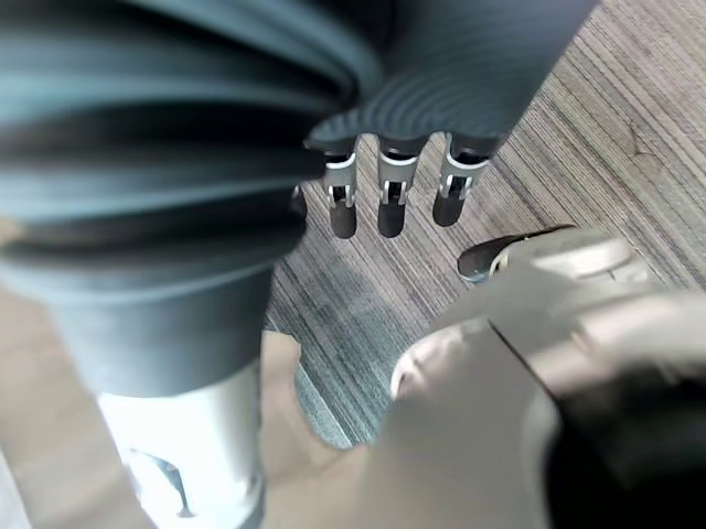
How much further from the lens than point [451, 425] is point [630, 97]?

36.0 centimeters

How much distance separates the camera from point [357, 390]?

61.4 centimeters

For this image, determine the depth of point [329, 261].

62.9 centimeters

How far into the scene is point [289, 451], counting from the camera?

32.3 centimeters

